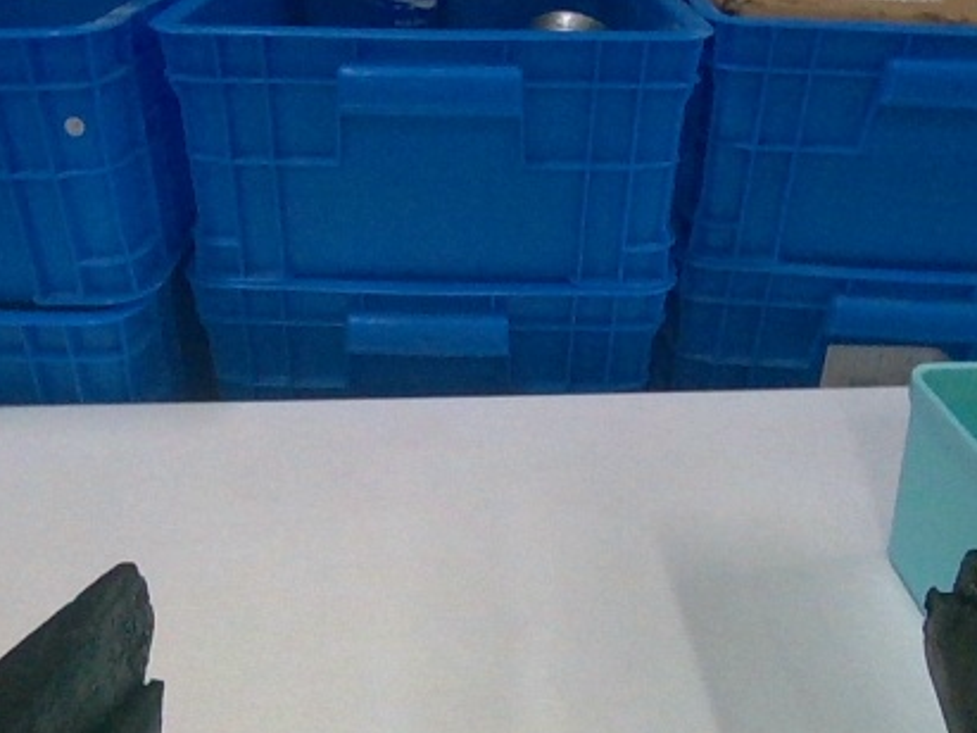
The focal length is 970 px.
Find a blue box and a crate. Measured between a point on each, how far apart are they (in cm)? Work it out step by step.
Blue box: pixel (845, 143), depth ~ 60.5 cm
Crate: pixel (481, 146), depth ~ 56.4 cm
Gap across the image ~ 23.0 cm
Depth gap = 60.5 - 56.4 = 4.1 cm
Total distance = sqrt(gap across the image**2 + depth gap**2) = sqrt(23.0**2 + 4.1**2) = 23.4 cm
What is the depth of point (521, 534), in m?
0.488
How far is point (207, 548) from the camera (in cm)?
47.9
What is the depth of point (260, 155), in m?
0.570
